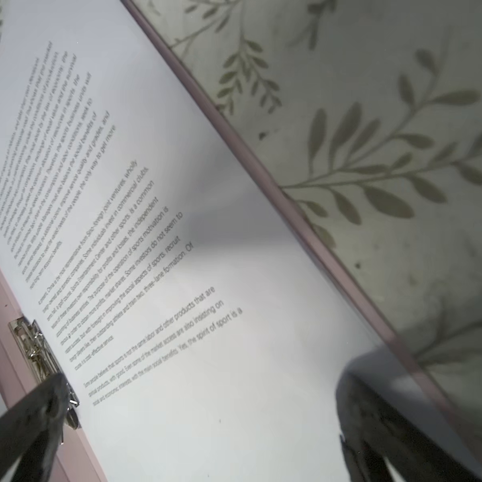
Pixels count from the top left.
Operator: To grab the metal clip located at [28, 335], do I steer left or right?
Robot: The lateral correction needed for the metal clip located at [28, 335] is to the left.
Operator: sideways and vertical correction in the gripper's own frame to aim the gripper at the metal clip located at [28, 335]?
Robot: To center the metal clip located at [28, 335] on the tool axis, the gripper moves 14.5 cm to the left and 8.4 cm down.
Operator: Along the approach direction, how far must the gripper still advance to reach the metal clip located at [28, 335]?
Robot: Only counting the approach direction, the metal clip located at [28, 335] is forward of the fingertip plane by 10.6 cm.
